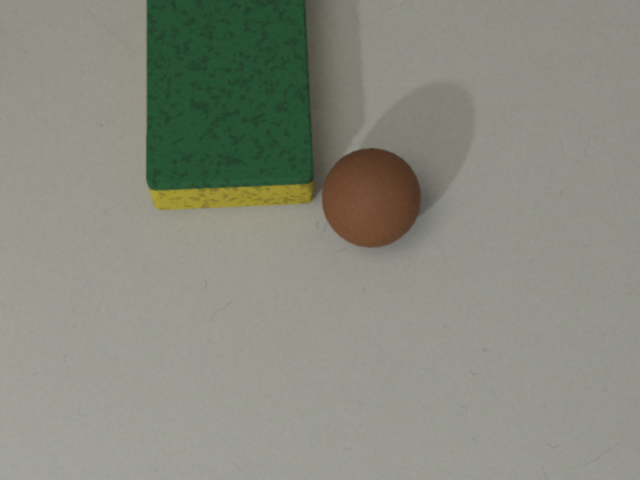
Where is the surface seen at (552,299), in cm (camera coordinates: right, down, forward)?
(9.4, 2.4, 51.0)

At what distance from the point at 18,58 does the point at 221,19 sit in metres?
0.095

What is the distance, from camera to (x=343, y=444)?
1.605 ft

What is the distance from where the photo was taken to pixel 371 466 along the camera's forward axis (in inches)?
19.14

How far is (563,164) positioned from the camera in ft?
1.743

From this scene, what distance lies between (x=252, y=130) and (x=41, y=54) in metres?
0.110

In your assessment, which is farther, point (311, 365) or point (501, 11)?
point (501, 11)

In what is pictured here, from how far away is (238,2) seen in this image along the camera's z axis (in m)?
0.528

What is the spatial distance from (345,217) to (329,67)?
8.8cm

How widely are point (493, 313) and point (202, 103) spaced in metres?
0.145

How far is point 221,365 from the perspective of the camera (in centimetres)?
50.1

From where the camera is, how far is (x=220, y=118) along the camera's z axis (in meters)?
0.509

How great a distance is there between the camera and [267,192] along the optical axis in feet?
1.673

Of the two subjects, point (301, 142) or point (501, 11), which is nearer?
point (301, 142)

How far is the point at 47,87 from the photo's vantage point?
0.545 m

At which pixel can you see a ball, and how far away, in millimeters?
[371,197], 485 millimeters

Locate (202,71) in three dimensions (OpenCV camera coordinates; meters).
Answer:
(-0.048, -0.069, 0.516)

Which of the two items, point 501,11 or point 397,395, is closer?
point 397,395
